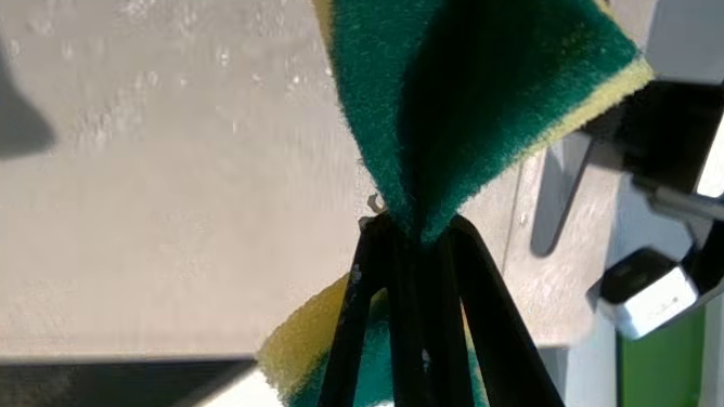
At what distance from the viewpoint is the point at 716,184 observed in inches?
12.59

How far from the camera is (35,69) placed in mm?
291

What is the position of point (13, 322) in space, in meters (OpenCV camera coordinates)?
(-0.150, 0.051, 0.297)

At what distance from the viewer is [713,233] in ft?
1.161

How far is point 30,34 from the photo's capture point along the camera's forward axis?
0.288 meters

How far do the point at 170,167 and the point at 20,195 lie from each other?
6.5cm

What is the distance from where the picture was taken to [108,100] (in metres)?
0.308

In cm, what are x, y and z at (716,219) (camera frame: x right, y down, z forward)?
(17.4, 0.8, 34.7)

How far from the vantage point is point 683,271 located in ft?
1.184

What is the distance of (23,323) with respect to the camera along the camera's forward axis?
0.980ft

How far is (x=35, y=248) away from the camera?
300 mm

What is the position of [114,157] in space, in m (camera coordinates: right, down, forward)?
(-0.109, -0.020, 0.312)

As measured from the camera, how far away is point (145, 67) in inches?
12.31
